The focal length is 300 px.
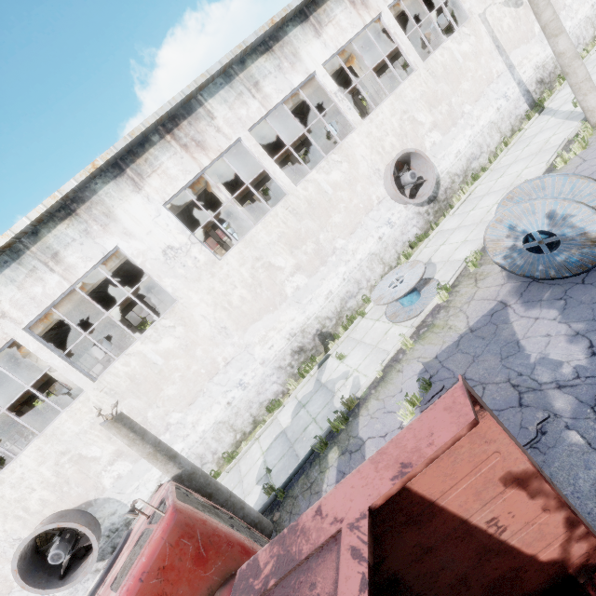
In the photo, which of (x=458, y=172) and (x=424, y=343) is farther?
(x=458, y=172)

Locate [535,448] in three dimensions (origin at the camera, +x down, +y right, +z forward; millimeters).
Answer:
(2299, 3637, 4555)

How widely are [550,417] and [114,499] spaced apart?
12.6m

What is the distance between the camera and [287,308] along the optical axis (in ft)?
38.0

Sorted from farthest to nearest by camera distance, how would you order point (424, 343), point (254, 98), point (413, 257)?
point (413, 257) > point (254, 98) > point (424, 343)

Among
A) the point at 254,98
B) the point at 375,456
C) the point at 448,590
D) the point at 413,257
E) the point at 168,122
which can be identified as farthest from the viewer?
the point at 413,257

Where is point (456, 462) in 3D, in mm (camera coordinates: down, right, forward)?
(1474, 1424, 2672)

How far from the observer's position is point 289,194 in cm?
1156

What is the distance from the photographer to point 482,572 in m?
3.04

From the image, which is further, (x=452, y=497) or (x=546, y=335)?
(x=546, y=335)

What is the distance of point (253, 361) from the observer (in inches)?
445

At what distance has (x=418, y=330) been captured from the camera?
874 centimetres

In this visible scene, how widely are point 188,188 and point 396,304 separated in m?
9.98

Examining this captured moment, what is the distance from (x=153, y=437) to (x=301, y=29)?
563 inches

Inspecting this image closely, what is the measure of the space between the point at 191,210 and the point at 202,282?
51.6 ft

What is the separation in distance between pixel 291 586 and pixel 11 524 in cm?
1228

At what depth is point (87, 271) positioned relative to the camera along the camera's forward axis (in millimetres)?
9570

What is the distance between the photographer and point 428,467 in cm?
265

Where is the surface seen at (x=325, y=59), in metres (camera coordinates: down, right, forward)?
(-9.29, 1.07, 11.59)

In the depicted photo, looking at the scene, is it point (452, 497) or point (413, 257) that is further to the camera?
point (413, 257)

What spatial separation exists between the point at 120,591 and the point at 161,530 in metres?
0.68

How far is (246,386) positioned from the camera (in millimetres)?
11258

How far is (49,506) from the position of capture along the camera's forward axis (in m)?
9.56
